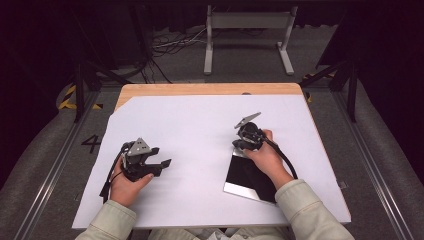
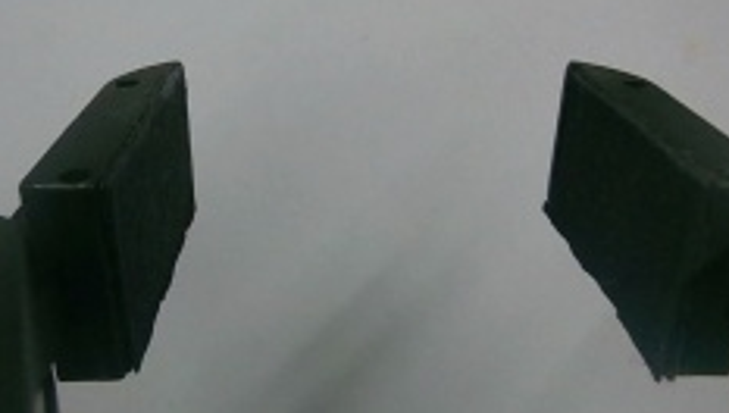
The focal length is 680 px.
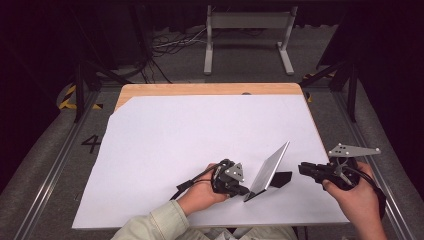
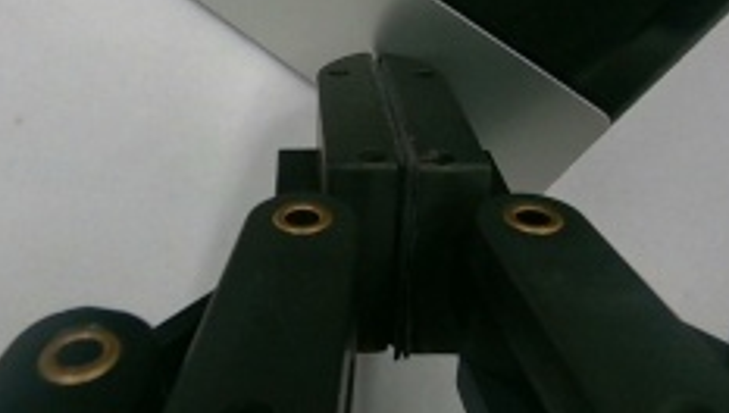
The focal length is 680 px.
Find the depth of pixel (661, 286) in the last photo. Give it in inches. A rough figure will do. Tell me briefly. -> About 4 in.
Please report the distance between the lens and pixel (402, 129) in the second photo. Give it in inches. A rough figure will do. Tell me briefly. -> It's about 7 in away.
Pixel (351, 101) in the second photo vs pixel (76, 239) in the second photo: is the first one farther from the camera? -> Yes
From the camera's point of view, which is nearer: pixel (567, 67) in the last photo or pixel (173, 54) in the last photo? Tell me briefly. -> That would be pixel (567, 67) in the last photo.
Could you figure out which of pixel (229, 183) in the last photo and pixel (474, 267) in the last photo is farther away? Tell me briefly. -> pixel (229, 183) in the last photo
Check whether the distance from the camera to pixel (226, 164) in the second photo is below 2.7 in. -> No
